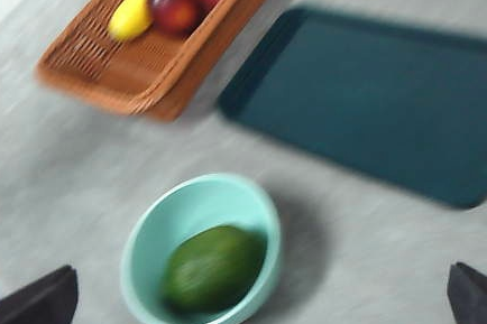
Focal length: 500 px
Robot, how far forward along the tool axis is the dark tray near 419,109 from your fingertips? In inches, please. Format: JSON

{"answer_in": 11.8}

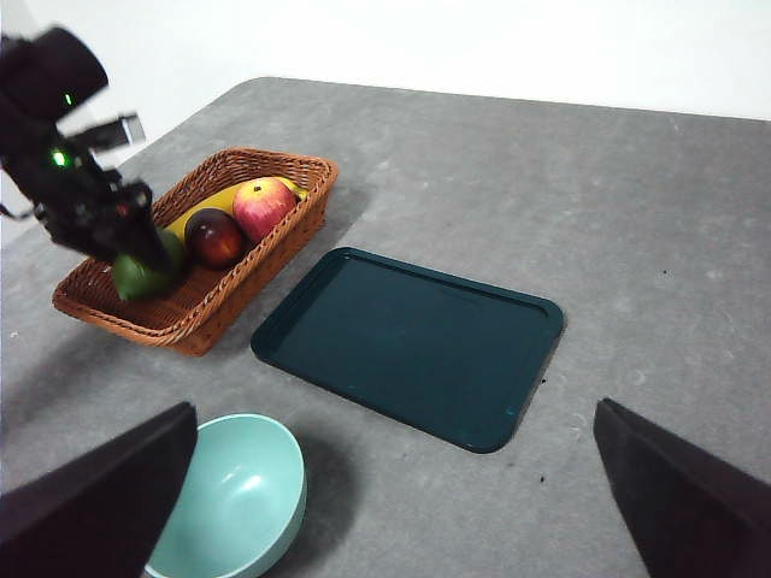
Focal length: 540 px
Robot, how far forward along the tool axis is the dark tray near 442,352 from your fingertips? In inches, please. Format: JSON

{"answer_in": 12.7}

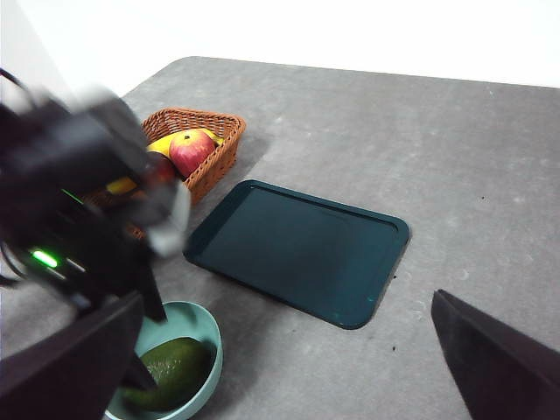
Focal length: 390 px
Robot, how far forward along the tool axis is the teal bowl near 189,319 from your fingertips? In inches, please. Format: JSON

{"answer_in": 9.3}

